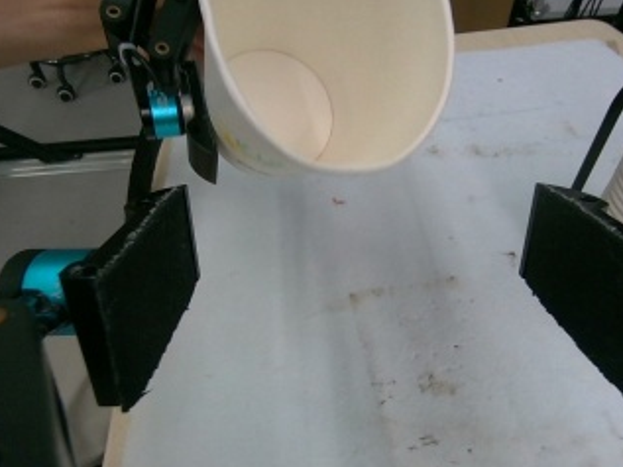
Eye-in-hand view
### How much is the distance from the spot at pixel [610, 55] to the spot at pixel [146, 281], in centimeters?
58.4

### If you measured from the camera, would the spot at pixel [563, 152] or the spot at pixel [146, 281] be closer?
spot at pixel [146, 281]

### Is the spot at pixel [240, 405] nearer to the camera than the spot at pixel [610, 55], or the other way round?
spot at pixel [240, 405]

